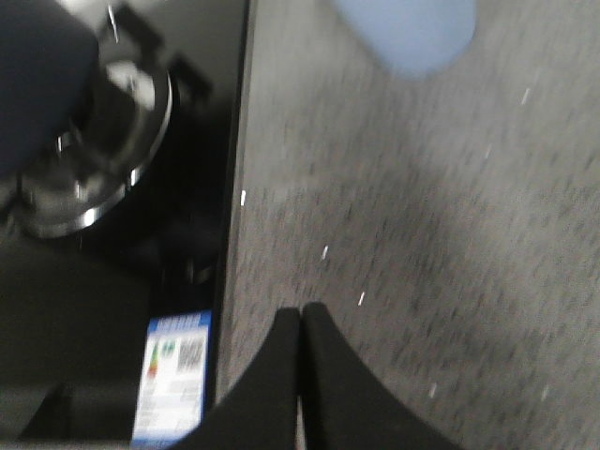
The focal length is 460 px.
Input: how much do i slide the jaws over and up or down so they're lined up on the pale blue ribbed cup
Give it in inches.
Output: right by 2.3, then up by 2.9
Input: how much further forward from fingertips to the pale blue ribbed cup
Give it in inches. Just the number.
Output: 5.9
